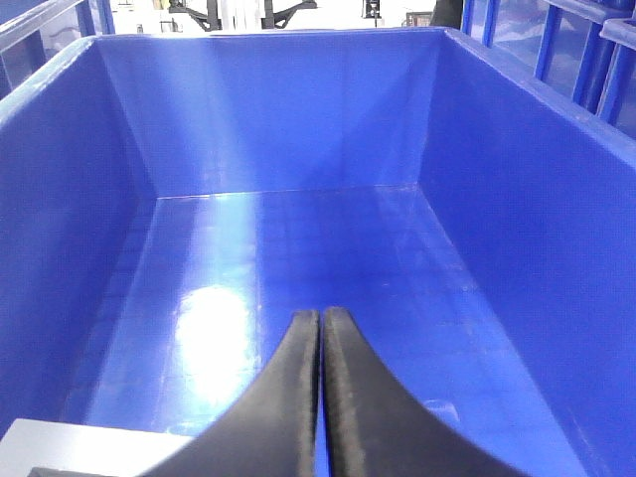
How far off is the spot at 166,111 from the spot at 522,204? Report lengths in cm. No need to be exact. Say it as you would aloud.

Thirty-four centimetres

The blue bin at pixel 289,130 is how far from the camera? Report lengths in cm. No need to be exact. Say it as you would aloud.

Fifty-two centimetres

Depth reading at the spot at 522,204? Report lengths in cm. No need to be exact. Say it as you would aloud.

Thirty-four centimetres

